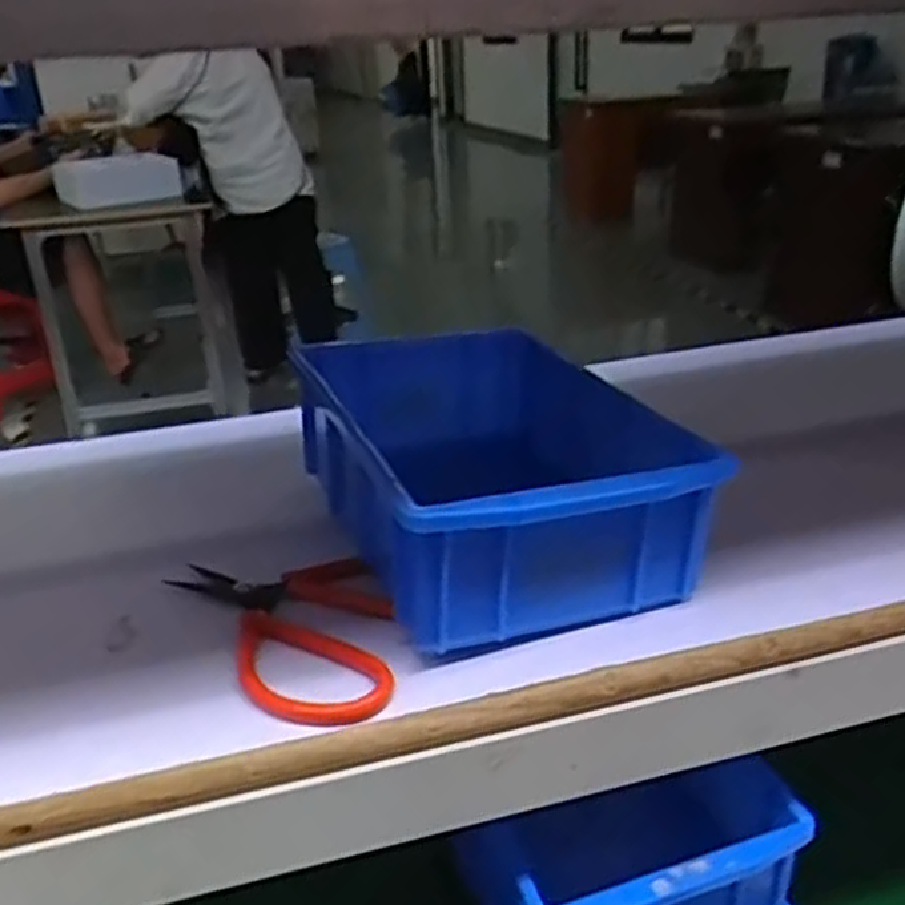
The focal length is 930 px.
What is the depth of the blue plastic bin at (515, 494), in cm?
42.3
